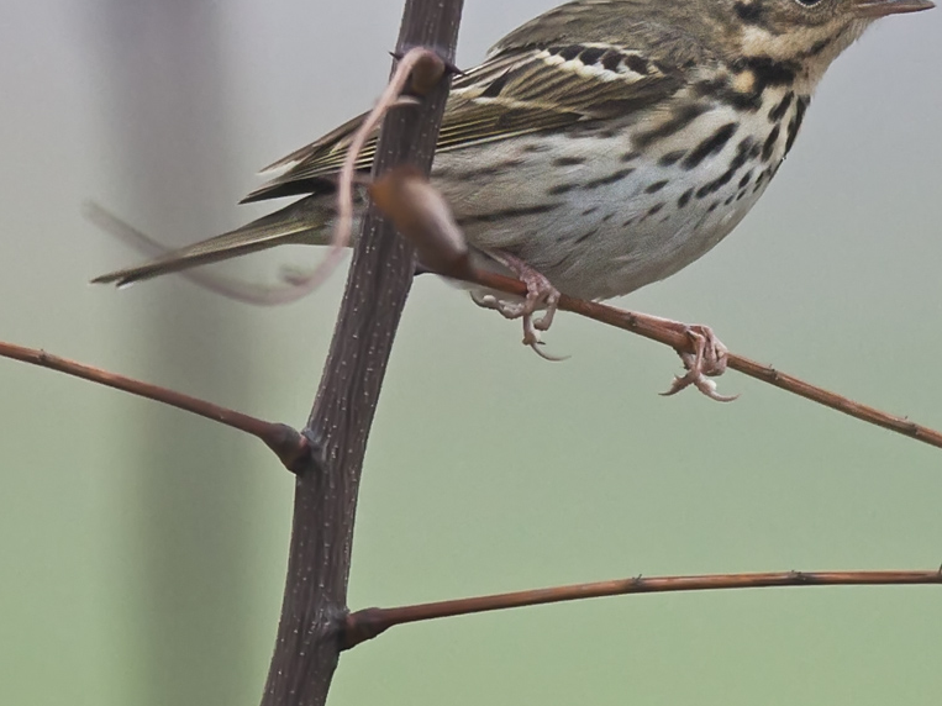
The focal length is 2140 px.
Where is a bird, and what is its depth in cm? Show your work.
Location: (612, 124)
Endpoints: (100, 278), (927, 0)
Apparent span = √((927 - 100)² + (278 - 0)²) = 872 px
Actual span ≈ 15.0 cm
Distance = focal length × actual span / apparent span = 2140 × 15.0 / 872 = 36.8 cm
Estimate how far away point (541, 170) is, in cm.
36.1
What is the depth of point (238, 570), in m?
0.258
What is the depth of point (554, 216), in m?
0.356
